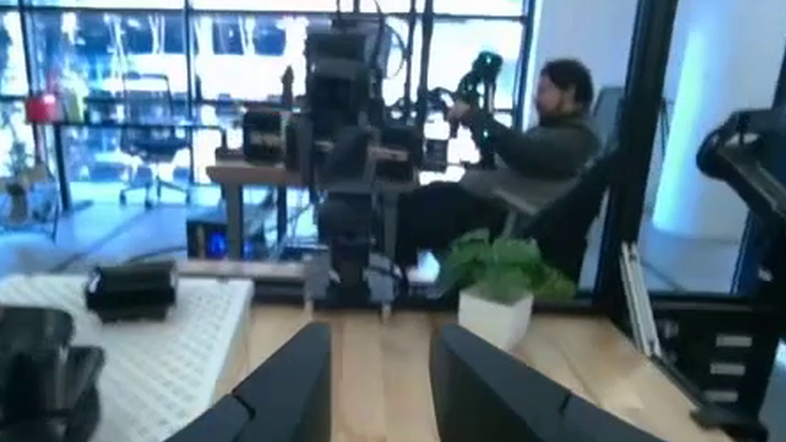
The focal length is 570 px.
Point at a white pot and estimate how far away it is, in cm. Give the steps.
Position in the image: (491, 319)
Opposite edges: (457, 318), (528, 322)
Apparent size = √((528 - 457)² + (322 - 318)²) = 71 px
Actual size ≈ 8.5 cm
Depth = focal length · actual size / apparent size = 570 · 8.5 / 71 = 68.2 cm
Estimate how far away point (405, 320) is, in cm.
77.4
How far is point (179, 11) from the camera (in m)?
4.329
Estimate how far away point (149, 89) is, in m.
4.455
